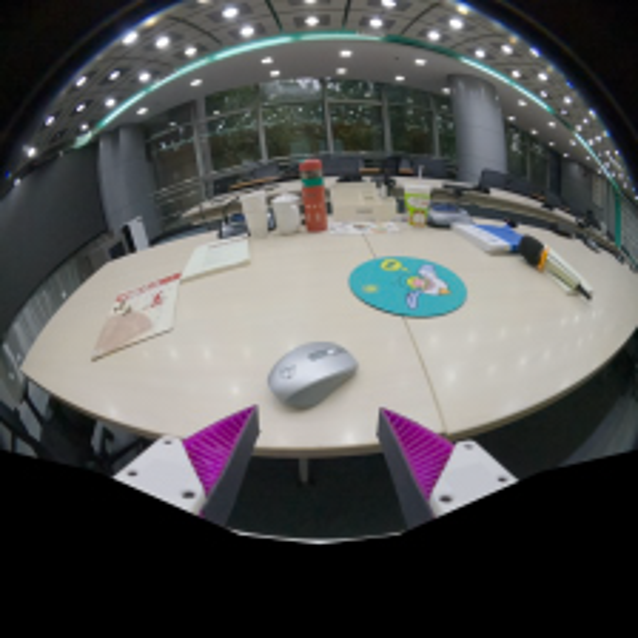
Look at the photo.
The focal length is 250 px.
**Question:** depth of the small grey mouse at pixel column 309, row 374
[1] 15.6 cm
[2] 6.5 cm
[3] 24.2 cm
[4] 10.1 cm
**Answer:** 3

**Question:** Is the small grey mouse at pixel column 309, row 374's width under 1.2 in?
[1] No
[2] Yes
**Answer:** 1

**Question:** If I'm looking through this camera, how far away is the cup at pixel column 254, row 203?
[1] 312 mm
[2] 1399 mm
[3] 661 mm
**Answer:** 3

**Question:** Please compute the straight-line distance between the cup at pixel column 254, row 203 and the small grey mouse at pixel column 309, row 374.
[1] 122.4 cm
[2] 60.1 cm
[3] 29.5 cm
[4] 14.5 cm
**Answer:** 2

